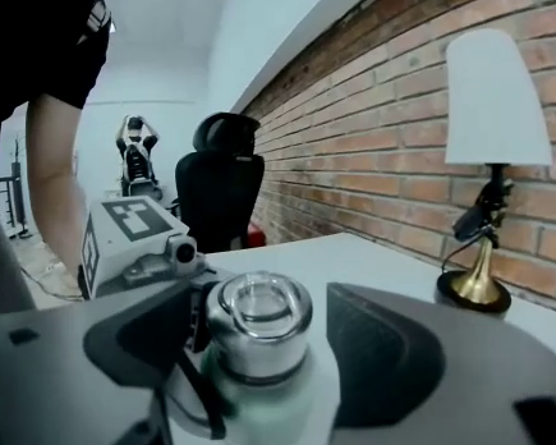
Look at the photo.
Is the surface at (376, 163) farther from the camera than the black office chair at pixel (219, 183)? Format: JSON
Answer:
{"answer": false}
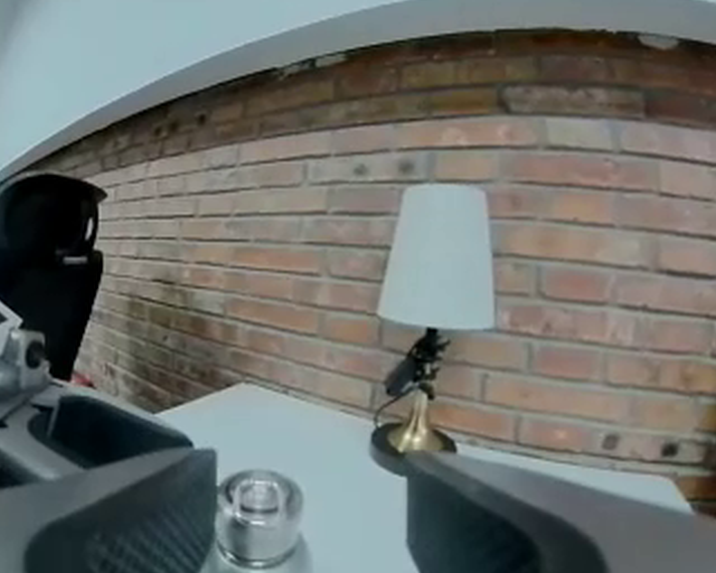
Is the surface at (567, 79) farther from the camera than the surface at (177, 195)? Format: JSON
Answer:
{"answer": false}
